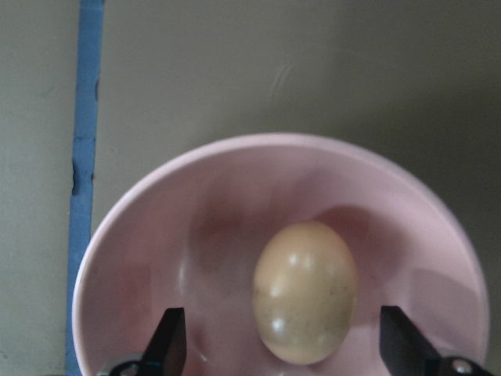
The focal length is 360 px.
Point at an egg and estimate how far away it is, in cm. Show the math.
Location: (305, 286)
Opposite edges: (252, 290), (356, 295)
Span in pixels = sqrt((356 - 252)**2 + (295 - 290)**2) = 104 px
Physical span ~ 3.9 cm
Depth = focal length * physical span / span in pixels = 360 * 3.9 / 104 = 13.5 cm
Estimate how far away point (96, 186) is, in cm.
16.6
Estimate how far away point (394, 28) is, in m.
0.15
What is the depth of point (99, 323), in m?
0.13
